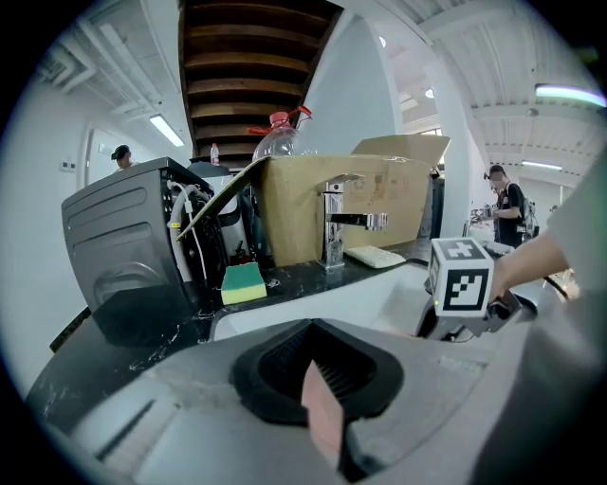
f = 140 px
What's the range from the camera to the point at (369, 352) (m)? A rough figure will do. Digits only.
0.06

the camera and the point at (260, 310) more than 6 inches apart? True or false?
True

